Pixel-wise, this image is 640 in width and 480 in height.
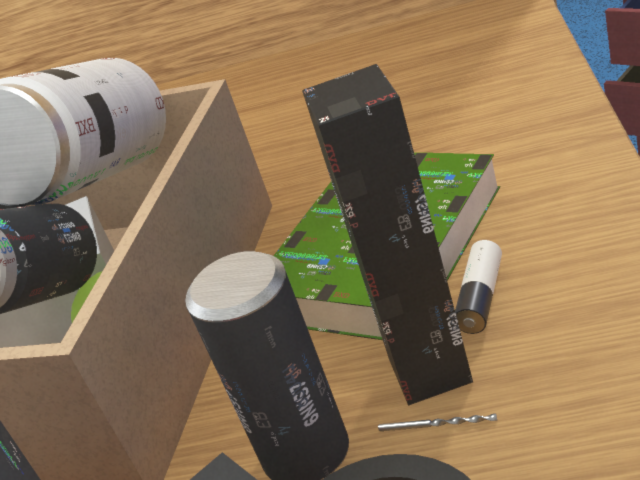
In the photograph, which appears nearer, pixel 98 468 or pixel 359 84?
pixel 359 84

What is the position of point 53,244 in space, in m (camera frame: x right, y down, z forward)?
(-0.167, 0.003, 0.581)

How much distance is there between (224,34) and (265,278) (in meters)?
0.622

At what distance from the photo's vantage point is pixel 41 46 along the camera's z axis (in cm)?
103.5

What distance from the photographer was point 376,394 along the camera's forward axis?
566 millimetres

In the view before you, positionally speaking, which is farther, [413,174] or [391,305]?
[391,305]

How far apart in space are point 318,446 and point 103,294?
0.145 m

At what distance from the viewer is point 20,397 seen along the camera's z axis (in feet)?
1.673

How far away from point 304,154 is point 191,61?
278 mm

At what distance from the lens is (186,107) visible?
0.723 meters

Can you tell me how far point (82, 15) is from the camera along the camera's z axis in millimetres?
1014

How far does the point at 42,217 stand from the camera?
0.590 meters

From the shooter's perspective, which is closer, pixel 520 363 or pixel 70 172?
pixel 520 363

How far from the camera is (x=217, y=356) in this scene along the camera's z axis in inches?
18.52

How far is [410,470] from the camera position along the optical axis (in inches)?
17.71

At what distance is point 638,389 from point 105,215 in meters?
0.478

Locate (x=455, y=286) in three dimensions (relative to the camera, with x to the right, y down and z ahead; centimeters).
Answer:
(9.1, 3.1, 62.7)

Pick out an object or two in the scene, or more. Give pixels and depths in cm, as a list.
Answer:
- can [269,365]: 46.8 cm
- battery [478,286]: 58.9 cm
